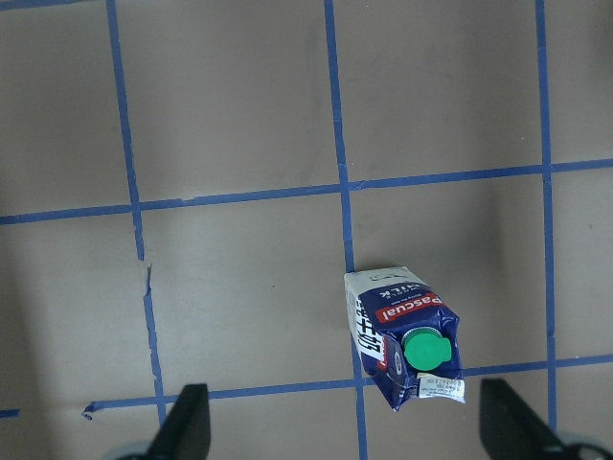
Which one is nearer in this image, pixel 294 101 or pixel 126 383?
pixel 294 101

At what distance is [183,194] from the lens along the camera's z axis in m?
0.522

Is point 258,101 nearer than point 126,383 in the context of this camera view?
Yes

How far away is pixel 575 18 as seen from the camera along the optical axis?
500 mm

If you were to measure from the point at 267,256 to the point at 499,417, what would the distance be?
16.35 inches

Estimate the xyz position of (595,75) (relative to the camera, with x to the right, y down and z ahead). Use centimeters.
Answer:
(32.9, -17.8, 50.8)

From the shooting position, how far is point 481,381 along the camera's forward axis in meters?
0.551

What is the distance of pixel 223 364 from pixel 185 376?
0.050 m

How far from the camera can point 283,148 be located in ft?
1.693

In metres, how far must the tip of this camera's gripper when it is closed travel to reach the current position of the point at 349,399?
0.423

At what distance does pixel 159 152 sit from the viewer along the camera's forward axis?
1.694ft

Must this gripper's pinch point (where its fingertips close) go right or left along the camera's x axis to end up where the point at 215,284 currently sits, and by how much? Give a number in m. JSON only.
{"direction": "left", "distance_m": 0.124}

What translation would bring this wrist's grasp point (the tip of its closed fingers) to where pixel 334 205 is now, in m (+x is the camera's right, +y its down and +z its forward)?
(0.019, -0.086, 0.364)

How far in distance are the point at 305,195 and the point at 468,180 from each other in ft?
0.631

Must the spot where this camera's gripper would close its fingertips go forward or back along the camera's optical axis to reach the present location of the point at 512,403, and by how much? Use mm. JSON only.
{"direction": "back", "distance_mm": 34}

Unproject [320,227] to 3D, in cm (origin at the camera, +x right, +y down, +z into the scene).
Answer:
(1.4, -0.3, 52.7)

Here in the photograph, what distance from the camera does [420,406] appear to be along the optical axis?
0.554m

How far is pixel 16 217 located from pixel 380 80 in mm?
455

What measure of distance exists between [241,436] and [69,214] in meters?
0.343

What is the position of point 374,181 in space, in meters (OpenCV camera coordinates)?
(0.077, -0.057, 0.521)

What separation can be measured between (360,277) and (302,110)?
0.201 m

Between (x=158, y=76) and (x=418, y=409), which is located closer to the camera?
(x=158, y=76)

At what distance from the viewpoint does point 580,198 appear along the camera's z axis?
20.66 inches

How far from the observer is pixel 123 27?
0.500 metres

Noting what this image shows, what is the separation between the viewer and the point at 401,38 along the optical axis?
50.2 cm
